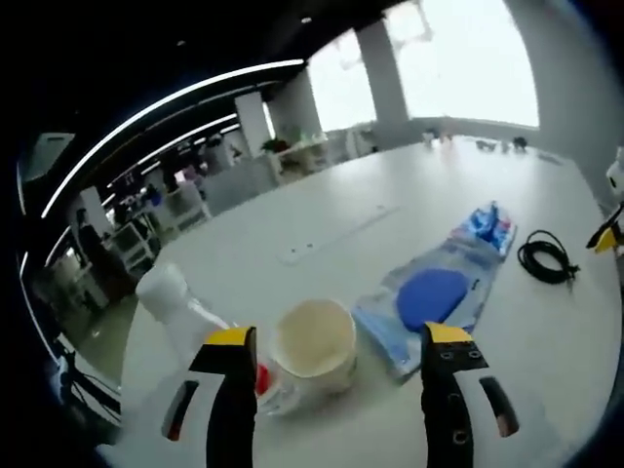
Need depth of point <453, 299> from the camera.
Somewhere near 21.3 cm.
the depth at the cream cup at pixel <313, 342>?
Estimated at 17.4 cm.
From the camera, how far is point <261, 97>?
446.9 cm or so.
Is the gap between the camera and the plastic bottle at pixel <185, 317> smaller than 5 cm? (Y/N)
N
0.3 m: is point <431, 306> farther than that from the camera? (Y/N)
N
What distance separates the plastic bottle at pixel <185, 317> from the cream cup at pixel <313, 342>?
Best guess: 11.8 cm.
